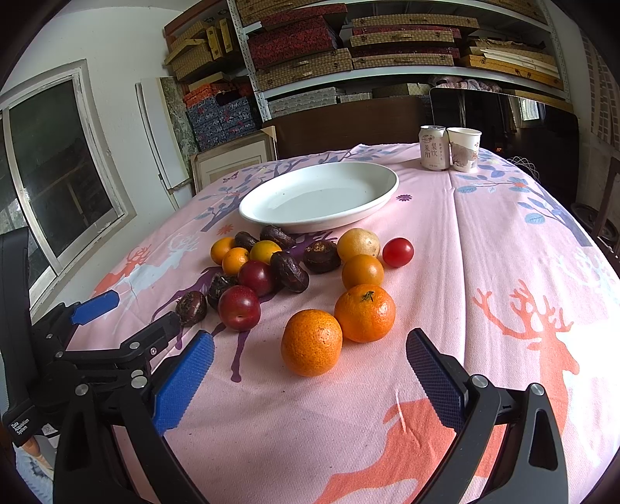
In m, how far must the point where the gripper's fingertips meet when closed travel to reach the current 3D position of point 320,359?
0.024

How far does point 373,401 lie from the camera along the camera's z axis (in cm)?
13.0

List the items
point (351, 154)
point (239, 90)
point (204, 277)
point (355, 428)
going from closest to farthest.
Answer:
point (355, 428)
point (204, 277)
point (351, 154)
point (239, 90)

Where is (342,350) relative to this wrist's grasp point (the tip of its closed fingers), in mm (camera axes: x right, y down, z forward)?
(22, 28, 42)

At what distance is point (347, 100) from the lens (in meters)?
1.047

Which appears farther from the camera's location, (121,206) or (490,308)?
(121,206)

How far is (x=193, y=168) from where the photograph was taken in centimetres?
139.2

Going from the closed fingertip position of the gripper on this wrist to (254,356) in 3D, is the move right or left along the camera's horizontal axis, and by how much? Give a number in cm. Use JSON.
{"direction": "left", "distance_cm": 4.8}

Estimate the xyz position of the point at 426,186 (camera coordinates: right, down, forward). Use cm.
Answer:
(19.6, -13.4, 36.0)

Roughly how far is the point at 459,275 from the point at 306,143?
1.221m

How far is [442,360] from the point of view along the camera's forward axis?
0.253 ft

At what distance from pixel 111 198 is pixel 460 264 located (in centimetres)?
159.3

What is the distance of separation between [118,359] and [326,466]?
0.431ft

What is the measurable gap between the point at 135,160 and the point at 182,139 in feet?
1.334

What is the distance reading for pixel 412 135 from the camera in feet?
3.298

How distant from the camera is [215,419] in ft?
0.457

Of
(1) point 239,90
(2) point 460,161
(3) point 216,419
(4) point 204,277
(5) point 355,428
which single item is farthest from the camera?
(1) point 239,90

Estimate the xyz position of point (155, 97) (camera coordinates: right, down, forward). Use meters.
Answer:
(-1.014, -1.089, 1.012)

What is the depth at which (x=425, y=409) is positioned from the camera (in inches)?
4.49

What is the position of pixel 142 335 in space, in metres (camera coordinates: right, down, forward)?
(-0.104, 0.044, 0.116)

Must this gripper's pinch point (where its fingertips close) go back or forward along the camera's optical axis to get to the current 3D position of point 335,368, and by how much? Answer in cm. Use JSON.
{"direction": "forward", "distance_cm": 2.9}

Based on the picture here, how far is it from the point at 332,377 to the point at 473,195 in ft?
1.085

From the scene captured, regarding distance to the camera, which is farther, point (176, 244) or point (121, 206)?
point (121, 206)

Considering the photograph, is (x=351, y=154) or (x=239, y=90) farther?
(x=239, y=90)

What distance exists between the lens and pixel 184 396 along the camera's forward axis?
0.073m

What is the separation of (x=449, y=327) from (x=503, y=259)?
0.361 ft

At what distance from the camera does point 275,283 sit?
23.0cm
